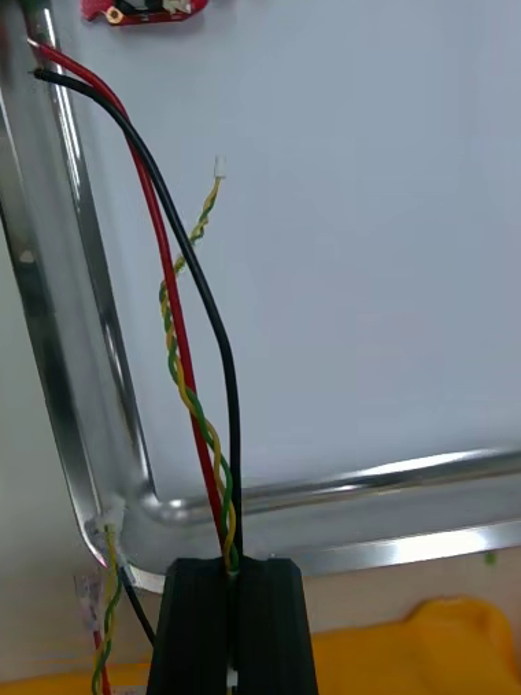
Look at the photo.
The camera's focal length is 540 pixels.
distance camera point (250, 435)
Give it in inches. No need to be exact. Reply in plain English.

Relative to the camera, point (250, 435) sits at a depth of 10 inches.

How far would I have to move to get from point (88, 531) to point (33, 19) in a straight line? Give it in inches. No need to be exact. Reply in plain English.

Point (88, 531) and point (33, 19) sit about 8 inches from each other.

Need depth of point (348, 230) from the camera. Give it in inches. No need to be exact. Reply in plain English.

Seen from the camera, point (348, 230) lies at a depth of 9 inches.

If I'm looking through this camera, how far away is point (447, 527)? Give it in inches. No need to be exact. Reply in plain English.

The distance between the lens and point (447, 527) is 9 inches.

